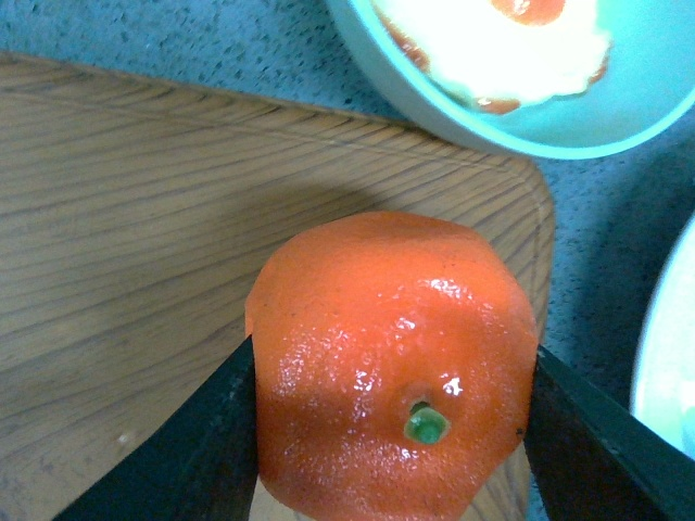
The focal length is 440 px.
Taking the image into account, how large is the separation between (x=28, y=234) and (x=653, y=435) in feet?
0.481

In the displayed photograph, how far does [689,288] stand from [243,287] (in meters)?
0.160

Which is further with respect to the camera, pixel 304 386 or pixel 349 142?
pixel 349 142

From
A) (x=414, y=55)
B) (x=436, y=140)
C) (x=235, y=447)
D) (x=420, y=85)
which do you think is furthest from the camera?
(x=436, y=140)

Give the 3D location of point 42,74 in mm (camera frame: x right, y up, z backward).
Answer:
(-83, 52, -117)

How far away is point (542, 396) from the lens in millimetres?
83

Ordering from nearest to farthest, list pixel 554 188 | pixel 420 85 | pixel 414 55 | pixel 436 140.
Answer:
pixel 420 85
pixel 414 55
pixel 436 140
pixel 554 188

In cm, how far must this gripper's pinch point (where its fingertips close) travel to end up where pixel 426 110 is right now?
6.1

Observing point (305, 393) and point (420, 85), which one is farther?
point (420, 85)

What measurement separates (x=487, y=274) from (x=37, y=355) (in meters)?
0.118

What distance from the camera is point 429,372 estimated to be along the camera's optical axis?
78 mm

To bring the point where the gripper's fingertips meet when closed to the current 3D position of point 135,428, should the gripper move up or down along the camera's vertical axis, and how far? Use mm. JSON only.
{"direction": "down", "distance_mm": 28}

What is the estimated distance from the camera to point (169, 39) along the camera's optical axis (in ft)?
0.446

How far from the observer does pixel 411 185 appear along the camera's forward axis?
14.7 centimetres

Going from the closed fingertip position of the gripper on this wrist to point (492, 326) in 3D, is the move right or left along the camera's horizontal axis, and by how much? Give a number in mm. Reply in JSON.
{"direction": "right", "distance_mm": 17}

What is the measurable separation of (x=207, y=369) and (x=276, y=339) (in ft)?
0.192

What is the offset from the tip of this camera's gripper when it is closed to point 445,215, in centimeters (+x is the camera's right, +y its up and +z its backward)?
(2.4, 3.6, -4.9)

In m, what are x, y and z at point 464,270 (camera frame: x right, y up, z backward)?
(0.023, -0.001, -0.084)

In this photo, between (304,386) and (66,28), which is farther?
(66,28)

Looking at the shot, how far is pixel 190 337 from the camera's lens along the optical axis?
128mm

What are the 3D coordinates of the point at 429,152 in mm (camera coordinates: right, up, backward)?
(28, 39, -148)

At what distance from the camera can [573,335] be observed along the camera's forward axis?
0.597 ft

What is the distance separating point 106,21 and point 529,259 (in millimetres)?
161

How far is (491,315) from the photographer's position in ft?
0.270

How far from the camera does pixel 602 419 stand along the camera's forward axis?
0.232 feet

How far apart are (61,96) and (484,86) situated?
123 mm

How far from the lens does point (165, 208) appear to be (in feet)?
0.411
